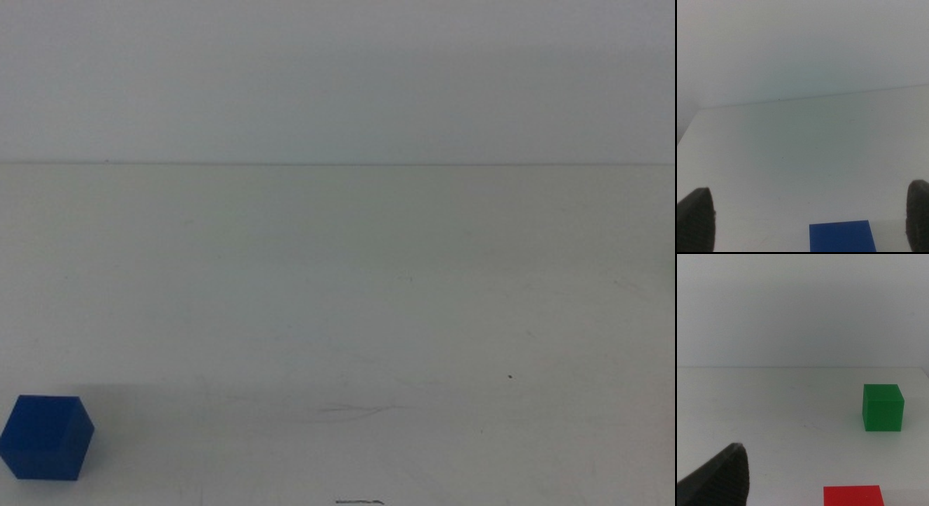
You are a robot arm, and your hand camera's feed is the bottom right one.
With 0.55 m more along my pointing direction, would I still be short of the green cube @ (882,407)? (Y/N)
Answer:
N
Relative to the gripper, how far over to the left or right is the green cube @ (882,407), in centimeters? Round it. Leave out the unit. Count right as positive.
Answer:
7
